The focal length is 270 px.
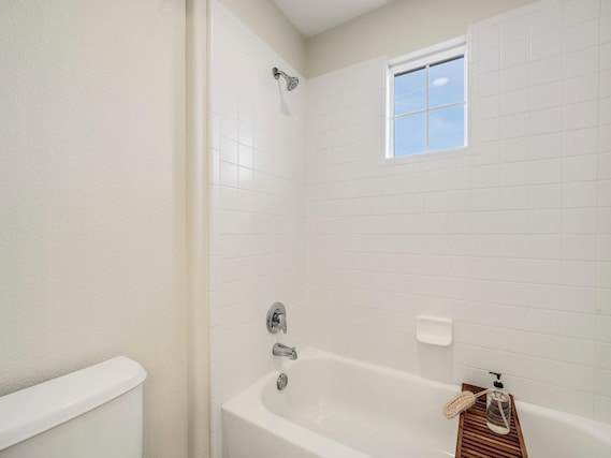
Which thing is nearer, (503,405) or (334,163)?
(503,405)

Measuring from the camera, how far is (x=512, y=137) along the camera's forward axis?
1340 millimetres

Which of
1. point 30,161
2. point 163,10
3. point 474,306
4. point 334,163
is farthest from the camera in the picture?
point 334,163

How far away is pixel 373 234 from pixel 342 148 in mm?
612

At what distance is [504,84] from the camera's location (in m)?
1.36

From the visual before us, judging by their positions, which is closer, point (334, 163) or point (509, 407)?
point (509, 407)

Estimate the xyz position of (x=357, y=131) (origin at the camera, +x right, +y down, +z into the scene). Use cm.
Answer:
(34, -64, 178)

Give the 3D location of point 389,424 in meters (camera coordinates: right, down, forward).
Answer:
(0.49, 1.13, 1.58)

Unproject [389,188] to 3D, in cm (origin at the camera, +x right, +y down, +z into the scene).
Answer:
(51, -25, 166)

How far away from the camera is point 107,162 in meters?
0.99

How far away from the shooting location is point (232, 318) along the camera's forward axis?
1.37 meters

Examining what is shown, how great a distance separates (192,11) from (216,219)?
0.93m

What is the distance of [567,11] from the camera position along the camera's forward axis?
4.06 feet

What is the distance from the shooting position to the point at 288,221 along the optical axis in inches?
70.5

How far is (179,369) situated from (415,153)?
1644 millimetres

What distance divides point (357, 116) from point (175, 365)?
5.59 feet

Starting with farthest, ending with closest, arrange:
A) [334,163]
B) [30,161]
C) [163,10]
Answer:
[334,163]
[163,10]
[30,161]

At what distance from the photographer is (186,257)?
48.7 inches

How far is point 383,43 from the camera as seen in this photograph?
5.55 ft

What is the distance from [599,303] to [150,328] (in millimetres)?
1905

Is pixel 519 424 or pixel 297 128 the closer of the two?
pixel 519 424

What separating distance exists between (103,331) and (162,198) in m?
0.53

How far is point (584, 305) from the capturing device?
3.95 ft
